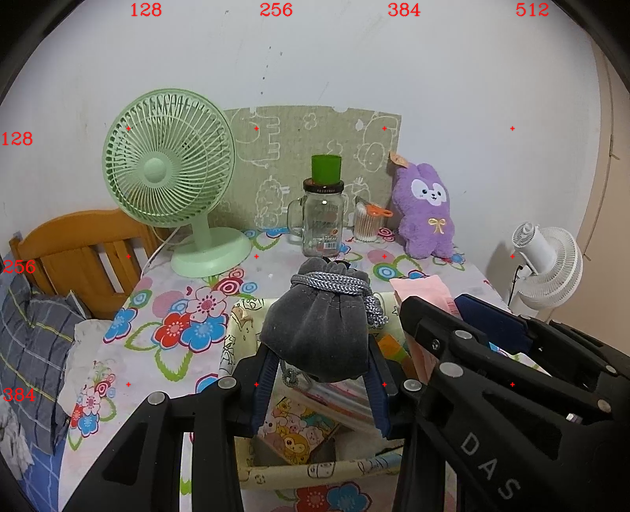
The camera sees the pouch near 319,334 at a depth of 10.0 cm.
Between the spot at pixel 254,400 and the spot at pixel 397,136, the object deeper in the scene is the spot at pixel 397,136.
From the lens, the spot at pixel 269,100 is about 39.7 cm away.
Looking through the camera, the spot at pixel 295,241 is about 51.4 cm away.
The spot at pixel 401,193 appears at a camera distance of 47.1 cm.
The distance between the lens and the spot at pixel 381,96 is 40.6 cm.
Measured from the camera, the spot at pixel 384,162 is 50.0 cm away.
